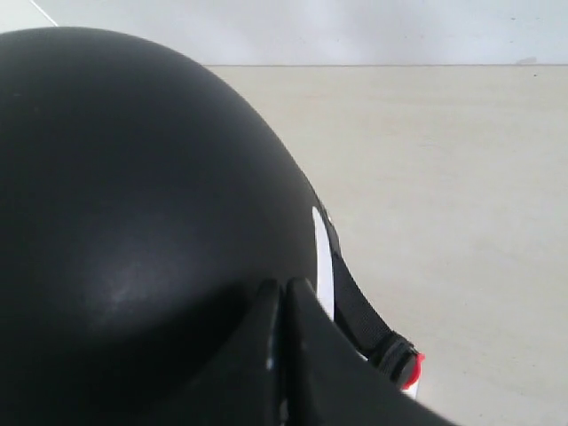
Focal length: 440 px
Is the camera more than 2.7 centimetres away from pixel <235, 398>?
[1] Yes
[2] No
[1] Yes
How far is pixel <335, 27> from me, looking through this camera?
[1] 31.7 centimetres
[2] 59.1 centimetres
[2] 59.1 centimetres
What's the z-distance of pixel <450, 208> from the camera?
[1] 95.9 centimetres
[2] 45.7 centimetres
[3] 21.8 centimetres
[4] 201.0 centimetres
[2] 45.7 centimetres
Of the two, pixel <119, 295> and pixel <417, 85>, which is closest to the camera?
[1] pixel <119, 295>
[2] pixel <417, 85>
[1] pixel <119, 295>
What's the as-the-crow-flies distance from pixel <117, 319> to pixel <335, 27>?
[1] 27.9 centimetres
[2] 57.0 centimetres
[2] 57.0 centimetres
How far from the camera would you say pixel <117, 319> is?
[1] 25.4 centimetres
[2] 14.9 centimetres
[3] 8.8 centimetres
[3] 8.8 centimetres
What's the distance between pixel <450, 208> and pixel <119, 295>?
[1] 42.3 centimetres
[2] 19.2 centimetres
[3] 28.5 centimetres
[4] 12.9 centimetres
[1] 42.3 centimetres
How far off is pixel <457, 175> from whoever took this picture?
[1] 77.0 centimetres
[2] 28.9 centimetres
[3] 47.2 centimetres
[3] 47.2 centimetres
